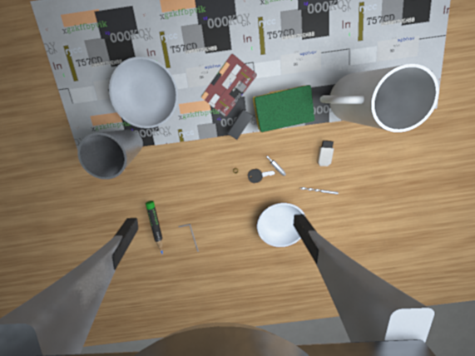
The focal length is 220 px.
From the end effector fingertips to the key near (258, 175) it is 10.7 inches.
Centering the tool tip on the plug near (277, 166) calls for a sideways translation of 4.3 inches right.
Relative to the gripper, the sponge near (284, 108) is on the right.
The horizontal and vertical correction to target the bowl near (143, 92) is 4.6 inches left and 3.2 inches up.
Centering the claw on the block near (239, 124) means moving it 1.6 inches right and 1.3 inches up.
